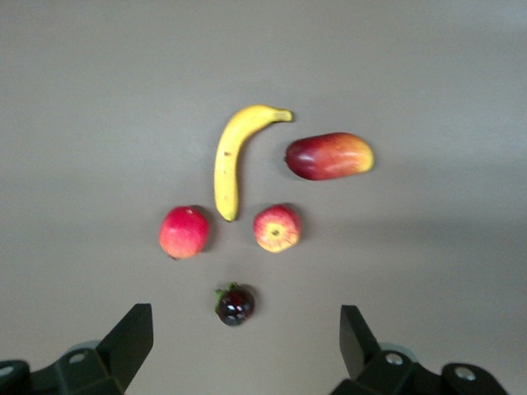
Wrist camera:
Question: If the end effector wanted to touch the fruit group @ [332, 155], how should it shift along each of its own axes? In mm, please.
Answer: right 100 mm / up 100 mm / forward 283 mm

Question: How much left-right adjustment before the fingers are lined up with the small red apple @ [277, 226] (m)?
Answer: right 0.025 m

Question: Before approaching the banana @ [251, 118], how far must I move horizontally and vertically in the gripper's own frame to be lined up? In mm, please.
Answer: left 12 mm / up 155 mm

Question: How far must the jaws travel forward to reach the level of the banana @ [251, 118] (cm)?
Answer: 31.8 cm

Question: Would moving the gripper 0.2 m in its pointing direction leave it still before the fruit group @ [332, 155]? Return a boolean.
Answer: true

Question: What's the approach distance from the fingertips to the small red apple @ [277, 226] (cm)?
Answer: 29.0 cm

